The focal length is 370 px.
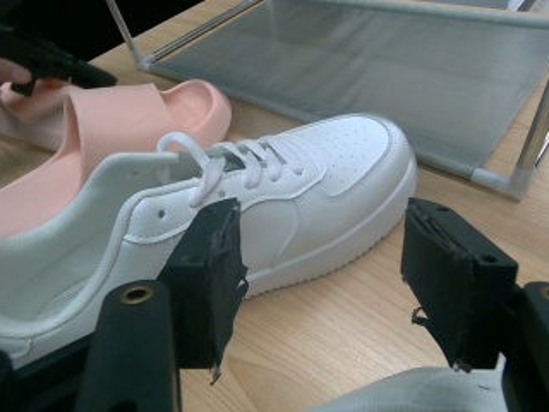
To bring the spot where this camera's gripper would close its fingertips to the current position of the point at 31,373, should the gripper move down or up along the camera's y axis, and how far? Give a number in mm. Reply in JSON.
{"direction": "down", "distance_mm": 21}

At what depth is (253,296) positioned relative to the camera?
238 millimetres

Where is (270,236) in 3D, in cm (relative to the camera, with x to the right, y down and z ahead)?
(-0.2, 1.7, 20.6)

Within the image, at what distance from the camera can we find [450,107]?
0.327 meters

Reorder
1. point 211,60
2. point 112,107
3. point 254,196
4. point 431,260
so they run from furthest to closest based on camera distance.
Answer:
point 211,60 > point 112,107 > point 254,196 > point 431,260

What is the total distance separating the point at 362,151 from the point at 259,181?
2.85 inches

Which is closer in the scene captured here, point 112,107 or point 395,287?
point 395,287

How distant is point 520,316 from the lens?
0.214ft

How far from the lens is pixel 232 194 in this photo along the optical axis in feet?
0.622

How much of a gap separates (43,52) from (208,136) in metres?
0.175

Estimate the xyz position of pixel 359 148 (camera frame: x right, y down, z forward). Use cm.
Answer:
(5.3, -3.6, 23.1)

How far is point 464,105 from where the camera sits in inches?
12.74

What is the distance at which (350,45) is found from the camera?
1.437ft

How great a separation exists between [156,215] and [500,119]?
0.943 ft

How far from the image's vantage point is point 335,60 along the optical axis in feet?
1.380

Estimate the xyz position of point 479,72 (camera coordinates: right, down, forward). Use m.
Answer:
(0.200, -0.130, 0.352)

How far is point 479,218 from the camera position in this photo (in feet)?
0.808

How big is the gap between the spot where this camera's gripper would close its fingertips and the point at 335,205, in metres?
0.103

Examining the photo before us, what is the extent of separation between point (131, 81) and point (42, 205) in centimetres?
24.8

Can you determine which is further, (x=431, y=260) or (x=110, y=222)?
(x=110, y=222)

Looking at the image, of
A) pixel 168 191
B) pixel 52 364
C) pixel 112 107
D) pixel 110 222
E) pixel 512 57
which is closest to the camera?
pixel 52 364

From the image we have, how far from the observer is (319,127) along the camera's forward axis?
0.825 feet

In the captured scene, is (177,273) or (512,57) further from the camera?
(512,57)

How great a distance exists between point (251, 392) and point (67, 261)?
0.135 metres

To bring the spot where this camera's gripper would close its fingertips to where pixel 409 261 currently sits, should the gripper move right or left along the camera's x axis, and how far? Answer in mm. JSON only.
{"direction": "right", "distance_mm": 21}

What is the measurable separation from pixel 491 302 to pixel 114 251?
14.7cm

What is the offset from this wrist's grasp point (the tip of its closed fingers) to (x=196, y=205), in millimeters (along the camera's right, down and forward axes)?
(-50, -7, 63)
